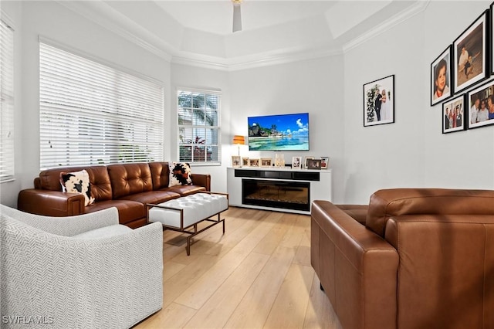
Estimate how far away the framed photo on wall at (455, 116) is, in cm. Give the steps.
Edge pixels: (454, 97), (454, 132)
True size ~ 32.8 cm
Size in pixels = 132 - 97 = 35 px
Focal length ~ 230 px
Depth = focal length * true size / size in pixels = 230 * 32.8 / 35 = 215.5 cm
